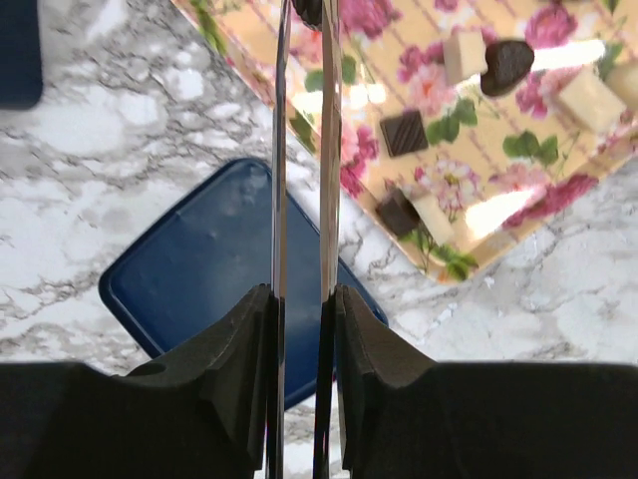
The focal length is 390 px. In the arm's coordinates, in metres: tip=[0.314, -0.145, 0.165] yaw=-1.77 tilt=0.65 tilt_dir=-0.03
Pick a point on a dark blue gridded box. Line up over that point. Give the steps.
Dark blue gridded box: at (197, 259)
Going straight down, the gripper lands at: (338, 222)
Error right in the image: about -0.115 m
Error up in the image: about -0.033 m
Image right, in the arm's axes = (cos(yaw), sin(yaw)) = (cos(-1.77), sin(-1.77)) = (-0.198, -0.980)
Image up, in the arm's axes = (-sin(yaw), cos(yaw)) = (0.980, -0.198)
Move = error right * image right + error up * image up = -0.115 * (-0.198, -0.980) + (-0.033) * (0.980, -0.198) = (-0.010, 0.119) m
Target = tip + move = (0.314, -0.145) + (-0.010, 0.119) = (0.304, -0.026) m
Length of the move = sqrt((-0.010)^2 + 0.119^2) = 0.119 m
Already lined up (within 0.02 m)? 0.119 >= 0.02, so no
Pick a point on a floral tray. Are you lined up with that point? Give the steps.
Floral tray: at (508, 160)
Going straight down, the gripper lands at: (338, 222)
Error right in the image: about 0.115 m
Error up in the image: about 0.047 m
Image right, in the arm's axes = (cos(yaw), sin(yaw)) = (cos(-1.77), sin(-1.77)) = (-0.198, -0.980)
Image up, in the arm's axes = (-sin(yaw), cos(yaw)) = (0.980, -0.198)
Move = error right * image right + error up * image up = 0.115 * (-0.198, -0.980) + 0.047 * (0.980, -0.198) = (0.023, -0.122) m
Target = tip + move = (0.314, -0.145) + (0.023, -0.122) = (0.337, -0.267) m
Length of the move = sqrt(0.023^2 + (-0.122)^2) = 0.124 m
Lined up (within 0.02 m)? 0.124 >= 0.02, so no
